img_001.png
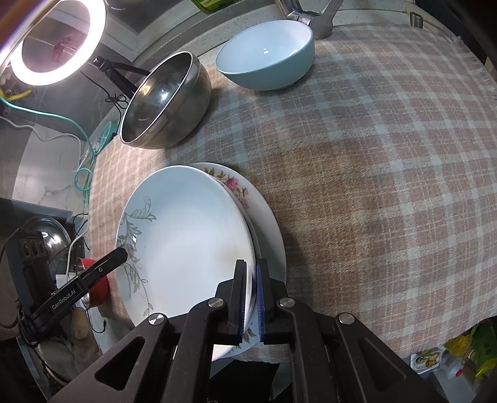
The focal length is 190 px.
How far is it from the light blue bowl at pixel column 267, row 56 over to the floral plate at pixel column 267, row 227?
197 mm.
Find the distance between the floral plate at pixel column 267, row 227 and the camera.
143 mm.
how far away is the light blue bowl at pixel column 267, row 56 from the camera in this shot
167 mm.
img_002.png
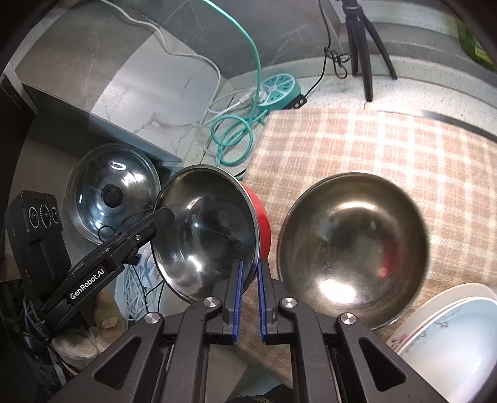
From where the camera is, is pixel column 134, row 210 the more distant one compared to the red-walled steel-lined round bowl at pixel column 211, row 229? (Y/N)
Y.
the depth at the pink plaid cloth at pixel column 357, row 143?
226 mm.
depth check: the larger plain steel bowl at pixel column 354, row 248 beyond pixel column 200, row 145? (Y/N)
N.
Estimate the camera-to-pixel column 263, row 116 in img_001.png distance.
188 mm.
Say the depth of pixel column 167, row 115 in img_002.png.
391 mm.
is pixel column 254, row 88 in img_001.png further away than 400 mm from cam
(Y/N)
N.
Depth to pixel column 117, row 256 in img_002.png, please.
109 mm.
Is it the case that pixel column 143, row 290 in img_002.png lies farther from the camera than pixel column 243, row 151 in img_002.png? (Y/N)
Y.
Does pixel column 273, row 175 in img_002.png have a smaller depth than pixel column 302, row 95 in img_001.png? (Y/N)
N.
